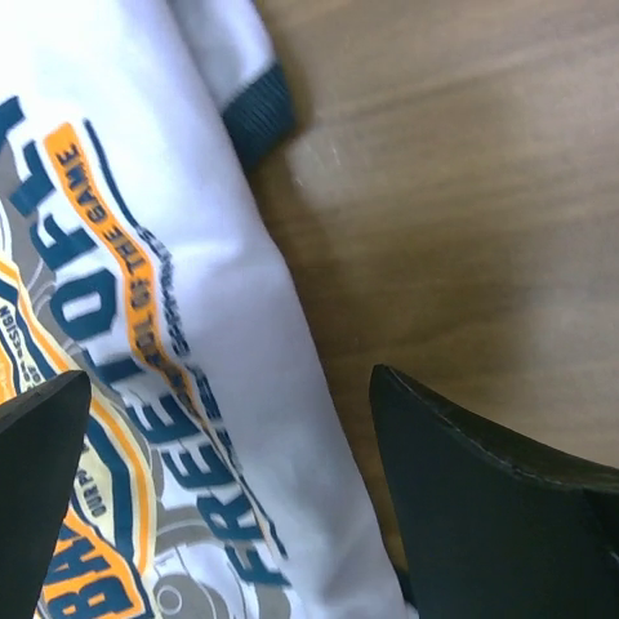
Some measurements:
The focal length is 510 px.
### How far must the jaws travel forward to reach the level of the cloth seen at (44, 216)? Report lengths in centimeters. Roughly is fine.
4

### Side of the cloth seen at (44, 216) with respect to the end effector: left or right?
left

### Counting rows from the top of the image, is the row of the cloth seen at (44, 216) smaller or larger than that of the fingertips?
smaller

